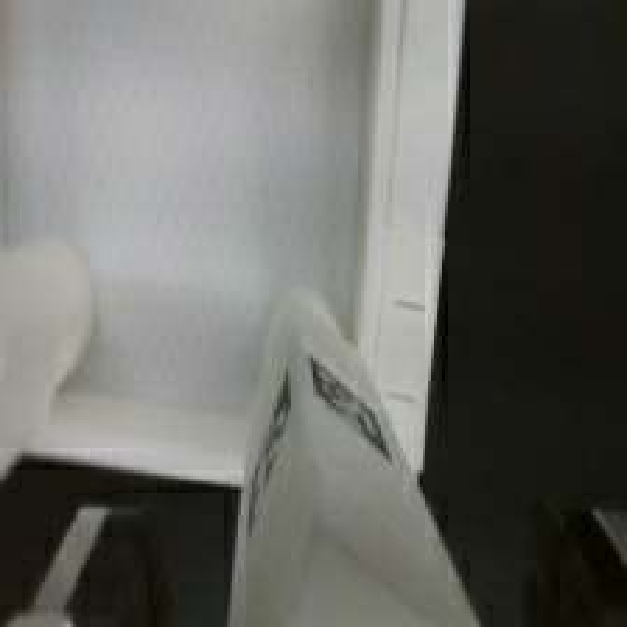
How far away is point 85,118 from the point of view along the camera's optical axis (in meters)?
0.17

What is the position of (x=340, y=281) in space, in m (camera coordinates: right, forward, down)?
(0.009, 0.184, -0.006)

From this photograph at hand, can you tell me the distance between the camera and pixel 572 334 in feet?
0.65

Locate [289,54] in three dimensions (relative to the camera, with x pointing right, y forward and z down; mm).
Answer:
(-11, 173, -56)

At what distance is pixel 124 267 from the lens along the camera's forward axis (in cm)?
17.8

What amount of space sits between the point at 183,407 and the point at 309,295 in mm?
59

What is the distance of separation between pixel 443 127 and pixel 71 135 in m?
0.14

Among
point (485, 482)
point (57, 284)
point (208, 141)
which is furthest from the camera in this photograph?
point (485, 482)

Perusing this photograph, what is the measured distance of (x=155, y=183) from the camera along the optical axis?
6.89 inches

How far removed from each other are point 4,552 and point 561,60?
0.861ft

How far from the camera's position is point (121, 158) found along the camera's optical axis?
0.17 metres

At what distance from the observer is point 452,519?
202 millimetres

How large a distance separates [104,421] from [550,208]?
187mm

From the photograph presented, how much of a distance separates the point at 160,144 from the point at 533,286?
159mm

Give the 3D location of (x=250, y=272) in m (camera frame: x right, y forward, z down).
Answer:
(-0.028, 0.182, -0.008)

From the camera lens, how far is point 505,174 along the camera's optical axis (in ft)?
0.61

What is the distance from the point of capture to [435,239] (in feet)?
0.52

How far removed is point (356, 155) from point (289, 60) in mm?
34

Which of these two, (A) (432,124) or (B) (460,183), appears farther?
(B) (460,183)

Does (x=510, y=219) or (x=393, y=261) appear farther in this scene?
(x=510, y=219)

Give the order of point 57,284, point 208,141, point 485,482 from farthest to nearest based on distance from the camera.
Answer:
point 485,482
point 208,141
point 57,284

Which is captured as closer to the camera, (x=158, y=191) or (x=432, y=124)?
(x=432, y=124)

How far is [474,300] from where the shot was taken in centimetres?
19.2
